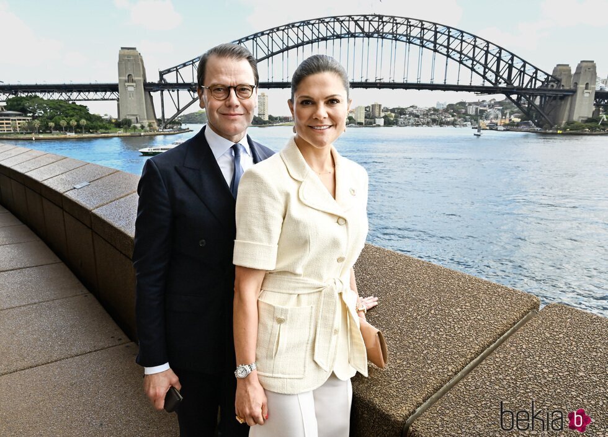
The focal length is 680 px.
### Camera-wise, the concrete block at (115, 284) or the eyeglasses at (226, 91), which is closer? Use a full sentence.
In the comparison between the concrete block at (115, 284) and the eyeglasses at (226, 91), the closer to the camera is the eyeglasses.

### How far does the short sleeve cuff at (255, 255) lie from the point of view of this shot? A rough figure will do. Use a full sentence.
From the lens, the short sleeve cuff at (255, 255) is about 1.6 m away.

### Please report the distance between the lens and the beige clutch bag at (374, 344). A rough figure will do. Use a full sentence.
From the viewpoint of this photo, the beige clutch bag at (374, 344) is 1.8 m away.

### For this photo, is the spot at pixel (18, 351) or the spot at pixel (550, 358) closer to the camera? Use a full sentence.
Checking the spot at pixel (18, 351) against the spot at pixel (550, 358), the one with less depth is the spot at pixel (550, 358).

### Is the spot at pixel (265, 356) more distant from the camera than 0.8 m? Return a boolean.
true

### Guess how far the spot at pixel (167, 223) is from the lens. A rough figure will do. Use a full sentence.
The distance between the camera and the spot at pixel (167, 223) comes out to 1.7 m.

